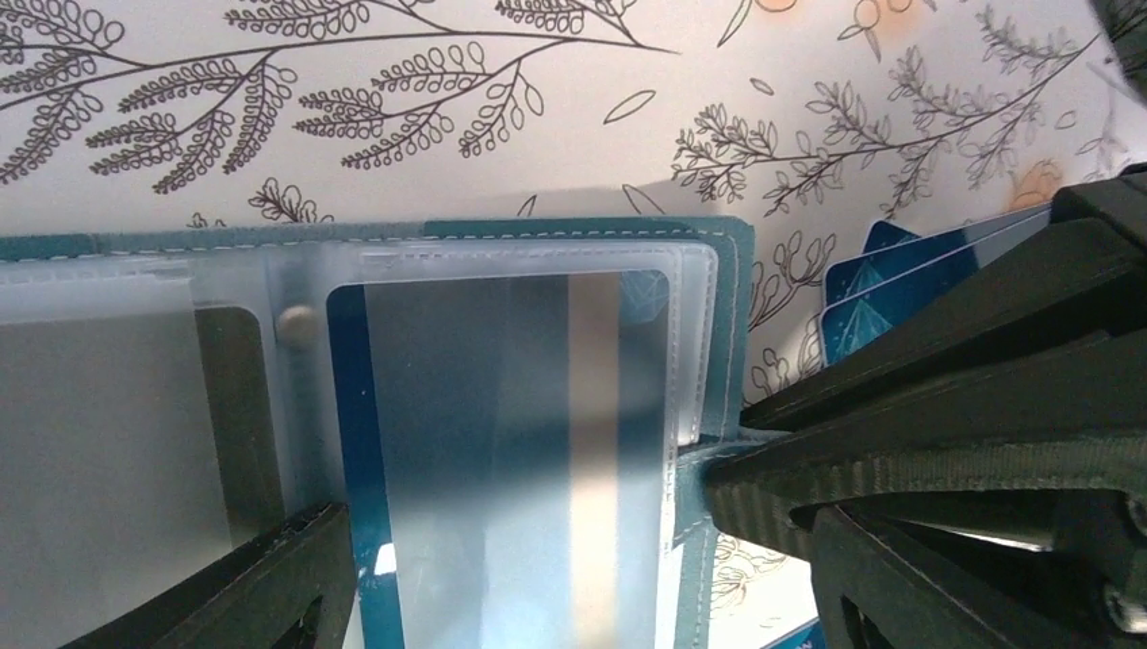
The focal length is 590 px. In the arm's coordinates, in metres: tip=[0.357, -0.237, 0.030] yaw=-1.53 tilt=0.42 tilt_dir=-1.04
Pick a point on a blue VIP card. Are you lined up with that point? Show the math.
Blue VIP card: at (499, 372)
Going straight down, the gripper lands at: (564, 501)
Offset right in the image ≈ -0.010 m
Offset up in the image ≈ 0.026 m
Image right, in the arm's axes = (cos(yaw), sin(yaw)) = (cos(-1.53), sin(-1.53)) = (0.041, -0.999)
Image up, in the arm's axes = (-sin(yaw), cos(yaw)) = (0.999, 0.041)
Move = offset right × image right + offset up × image up = -0.010 × (0.041, -0.999) + 0.026 × (0.999, 0.041) = (0.026, 0.011) m
Target = tip + move = (0.357, -0.237) + (0.026, 0.011) = (0.383, -0.226) m
Length of the move = √(0.026² + 0.011²) = 0.028 m
Lined up (within 0.02 m)? 0.028 ≥ 0.02, so no
